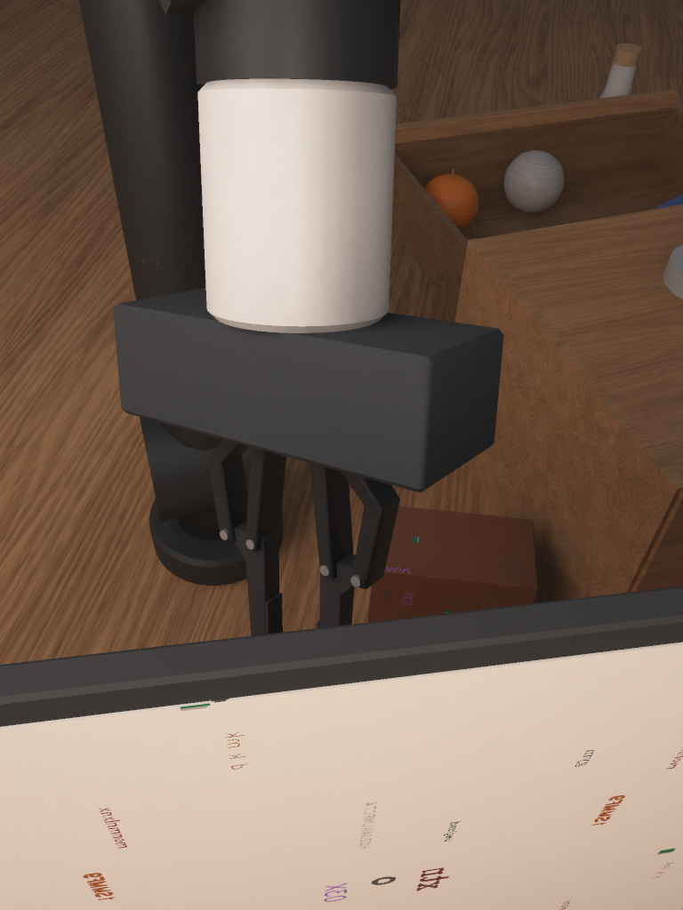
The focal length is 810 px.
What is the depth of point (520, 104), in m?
1.427
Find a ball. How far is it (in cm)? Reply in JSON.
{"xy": [534, 181], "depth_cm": 89.2}
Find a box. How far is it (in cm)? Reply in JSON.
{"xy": [454, 564], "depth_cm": 63.4}
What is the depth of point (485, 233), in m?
0.906
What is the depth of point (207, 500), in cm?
64.1
